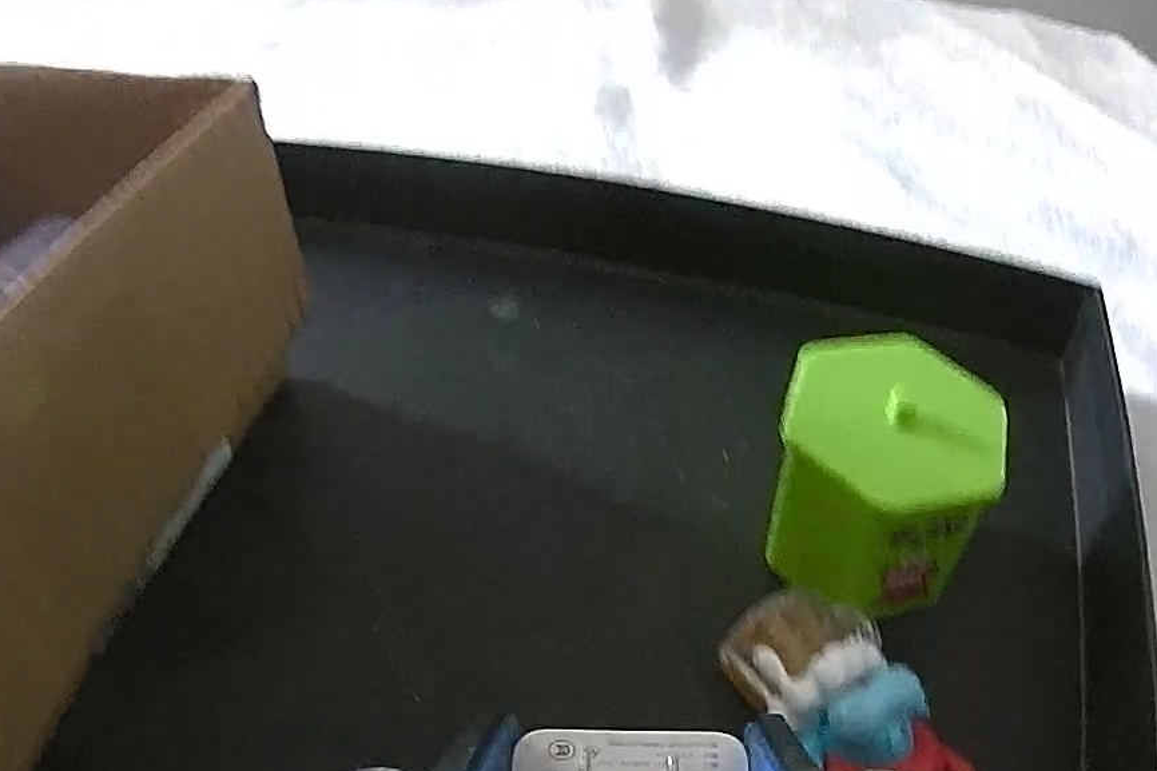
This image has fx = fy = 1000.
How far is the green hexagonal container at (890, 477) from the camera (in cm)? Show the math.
Real size ≈ 4.7 cm
Edge pixels: (783, 462), (1004, 487)
Size in pixels = sqrt((1004 - 783)^2 + (487 - 462)^2) = 222 px
Depth = focal length * real size / size in pixels = 1000 * 4.7 / 222 = 21.2 cm
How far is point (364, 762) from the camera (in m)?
0.193
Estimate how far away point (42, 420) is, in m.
0.157
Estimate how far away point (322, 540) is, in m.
0.233
